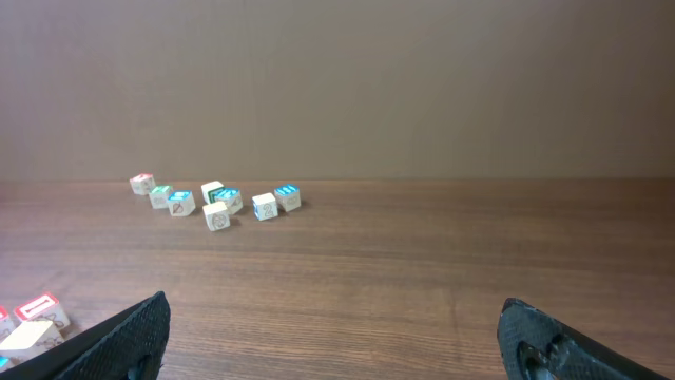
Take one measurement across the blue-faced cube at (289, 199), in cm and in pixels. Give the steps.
Real span ≈ 4.0 cm
Edge pixels: (283, 185), (293, 208)
Apparent span = √((293 − 283)² + (208 − 185)²) = 25 px
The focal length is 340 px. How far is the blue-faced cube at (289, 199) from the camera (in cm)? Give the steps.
Depth = focal length × real span ÷ apparent span = 340 × 4.0 ÷ 25 = 54.4 cm
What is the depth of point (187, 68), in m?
0.587
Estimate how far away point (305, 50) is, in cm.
55.1
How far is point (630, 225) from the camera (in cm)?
44.8
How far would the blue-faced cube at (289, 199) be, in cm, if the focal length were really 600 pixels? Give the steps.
Depth = focal length × real span ÷ apparent span = 600 × 4.0 ÷ 25 = 96.0 cm
